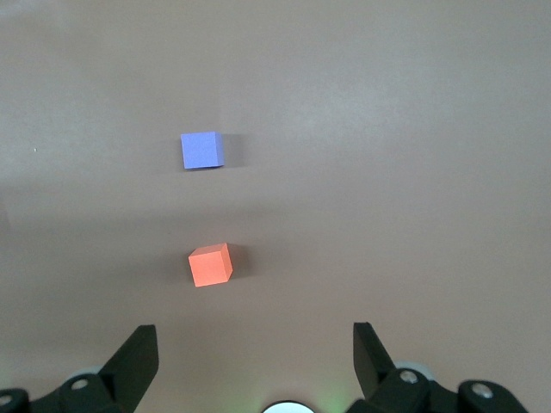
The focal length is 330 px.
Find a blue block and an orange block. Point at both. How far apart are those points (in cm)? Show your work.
Blue block: at (201, 148), depth ≈ 57.7 cm
Orange block: at (209, 261), depth ≈ 61.5 cm
Gap in the image plane ≈ 20.3 cm
Depth gap = 61.5 - 57.7 = 3.8 cm
Total distance = sqrt(gap in the image plane^2 + depth gap^2) = sqrt(20.3^2 + 3.8^2) = 20.7 cm
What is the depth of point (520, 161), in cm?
62.8
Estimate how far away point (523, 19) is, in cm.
58.8
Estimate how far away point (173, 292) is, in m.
0.693
